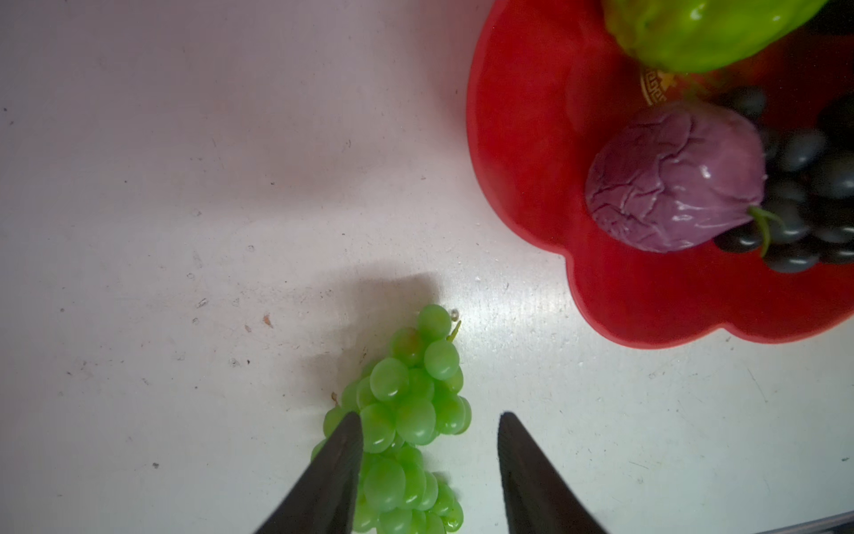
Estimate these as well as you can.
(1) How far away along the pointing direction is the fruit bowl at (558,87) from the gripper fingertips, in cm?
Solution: around 10.0 centimeters
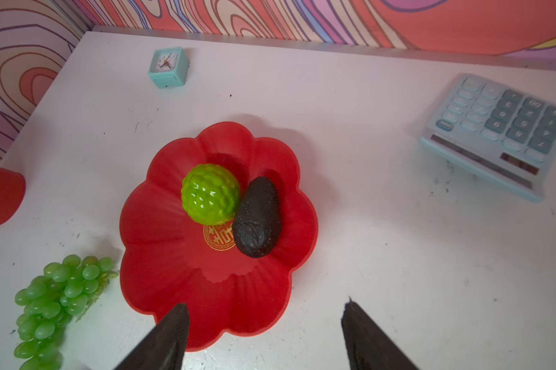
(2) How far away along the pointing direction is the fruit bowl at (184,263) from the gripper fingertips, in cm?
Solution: around 16.6 centimeters
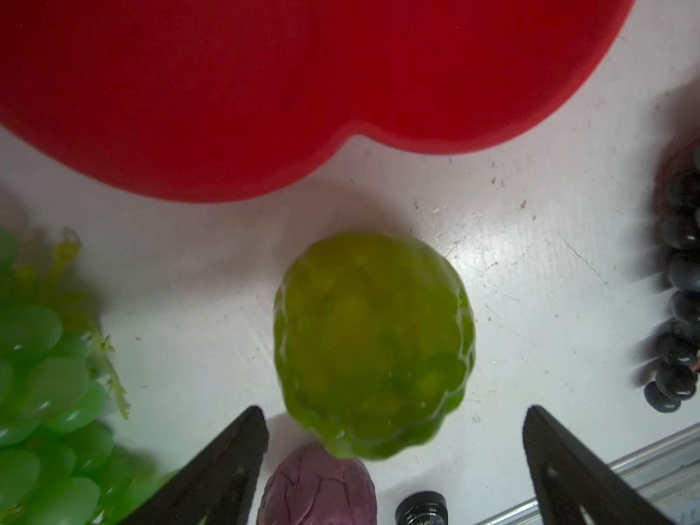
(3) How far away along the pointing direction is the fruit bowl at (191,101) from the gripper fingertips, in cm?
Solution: around 2.7 centimeters
